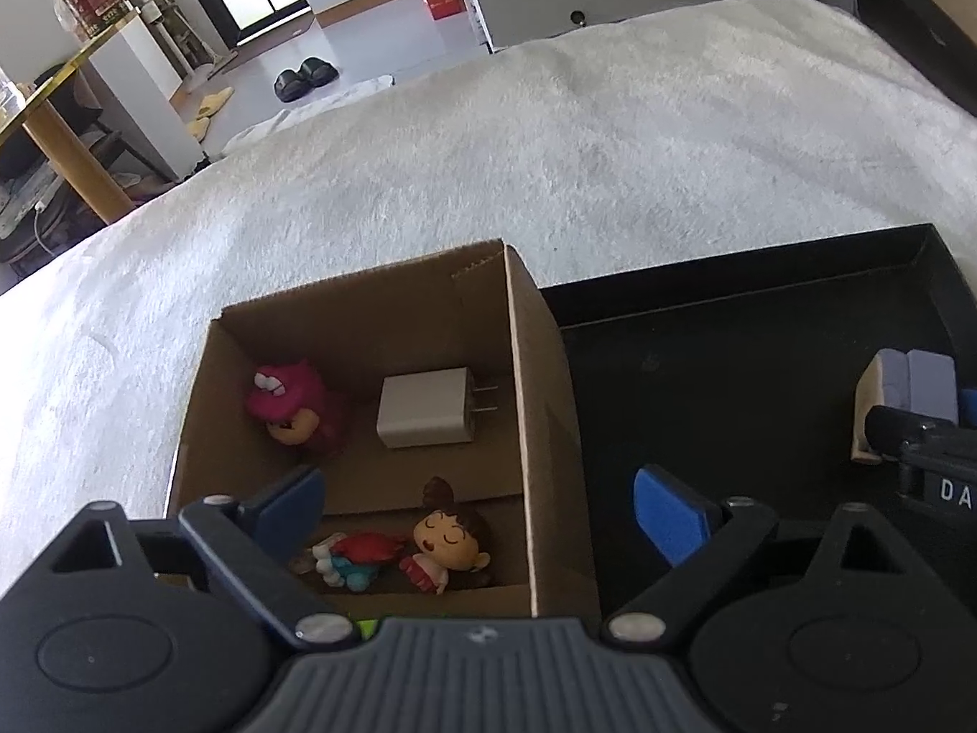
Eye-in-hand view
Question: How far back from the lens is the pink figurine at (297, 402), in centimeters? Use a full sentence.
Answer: The range from the camera to the pink figurine at (297, 402) is 24.4 centimeters.

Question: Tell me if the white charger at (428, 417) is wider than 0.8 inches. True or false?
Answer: True

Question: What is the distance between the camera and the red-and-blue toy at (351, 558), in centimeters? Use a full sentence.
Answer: The camera sees the red-and-blue toy at (351, 558) at a depth of 22.6 centimeters.

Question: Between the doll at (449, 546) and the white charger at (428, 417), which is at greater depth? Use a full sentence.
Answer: Of the doll at (449, 546) and the white charger at (428, 417), the more remote from the camera is the white charger.

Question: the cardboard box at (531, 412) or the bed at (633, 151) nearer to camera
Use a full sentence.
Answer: Between the bed at (633, 151) and the cardboard box at (531, 412), the nearer to the camera turns out to be the cardboard box.

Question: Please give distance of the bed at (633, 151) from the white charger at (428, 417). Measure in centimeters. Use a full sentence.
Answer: In the real scene, the bed at (633, 151) and the white charger at (428, 417) are separated by 26.4 centimeters, point to point.

